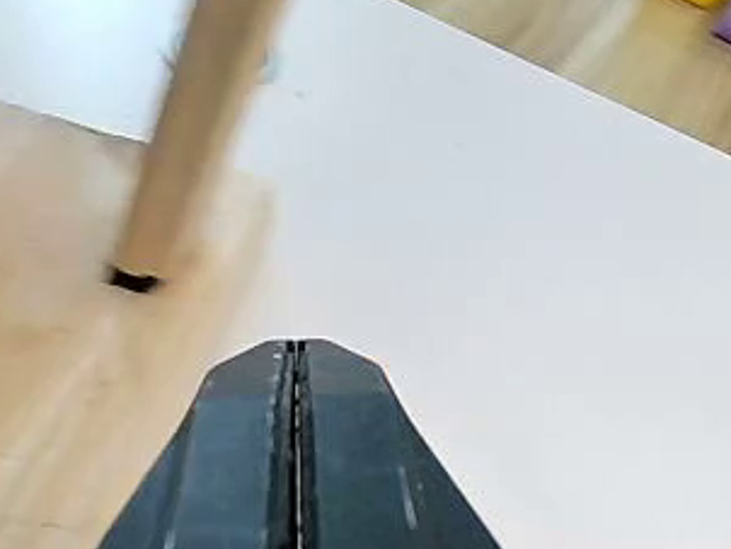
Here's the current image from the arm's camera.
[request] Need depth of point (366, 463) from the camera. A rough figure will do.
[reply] 68 millimeters
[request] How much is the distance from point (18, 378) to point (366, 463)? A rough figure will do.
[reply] 180 millimeters
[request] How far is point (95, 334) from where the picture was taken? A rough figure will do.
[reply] 232 millimeters
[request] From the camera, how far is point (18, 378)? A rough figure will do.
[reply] 213 millimeters
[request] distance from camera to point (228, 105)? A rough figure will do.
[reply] 192 millimeters
